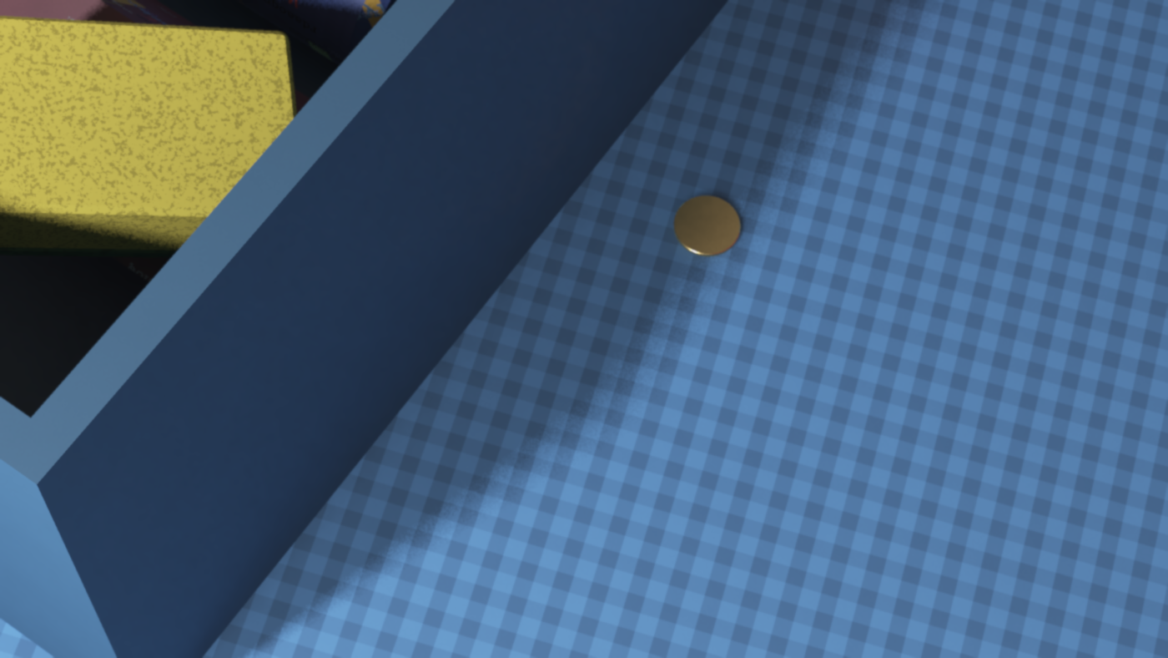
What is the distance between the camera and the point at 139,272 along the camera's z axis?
790mm

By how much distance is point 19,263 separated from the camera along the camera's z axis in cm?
85.3

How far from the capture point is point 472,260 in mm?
811

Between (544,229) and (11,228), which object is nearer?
(11,228)

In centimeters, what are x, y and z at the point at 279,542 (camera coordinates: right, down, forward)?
(-10.3, 7.2, 79.9)

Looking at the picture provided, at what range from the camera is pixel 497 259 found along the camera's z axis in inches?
32.97

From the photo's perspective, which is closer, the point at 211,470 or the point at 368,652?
the point at 211,470

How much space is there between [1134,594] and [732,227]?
0.196 m

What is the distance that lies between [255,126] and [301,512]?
13.9cm

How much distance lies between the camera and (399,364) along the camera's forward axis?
2.638 feet

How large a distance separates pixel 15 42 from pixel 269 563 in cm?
19.8

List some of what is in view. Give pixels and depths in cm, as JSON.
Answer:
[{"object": "coin", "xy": [707, 225], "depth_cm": 87.2}]

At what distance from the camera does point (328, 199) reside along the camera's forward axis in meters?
0.654

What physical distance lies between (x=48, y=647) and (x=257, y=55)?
0.687 feet

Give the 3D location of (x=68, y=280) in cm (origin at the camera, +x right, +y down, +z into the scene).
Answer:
(-18.6, -1.7, 85.1)

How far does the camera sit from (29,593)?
0.722 metres

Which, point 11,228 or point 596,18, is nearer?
point 11,228

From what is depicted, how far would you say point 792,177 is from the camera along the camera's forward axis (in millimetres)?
885
